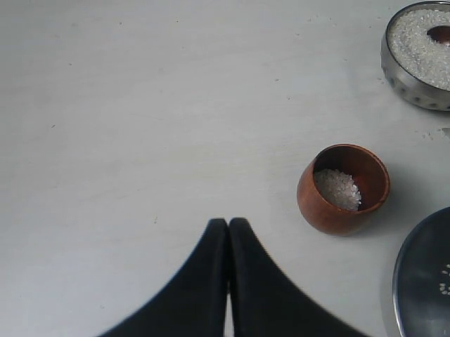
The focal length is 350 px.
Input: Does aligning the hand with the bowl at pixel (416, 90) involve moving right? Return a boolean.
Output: True
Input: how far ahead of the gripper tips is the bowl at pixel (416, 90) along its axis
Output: Moving straight along its axis, the tool tip reaches the level of the bowl at pixel (416, 90) after 27.8 cm.
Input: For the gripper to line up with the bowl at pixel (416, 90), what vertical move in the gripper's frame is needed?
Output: In the eye-in-hand camera, the up/down gap between the gripper's aim and the bowl at pixel (416, 90) is 0.3 cm up.
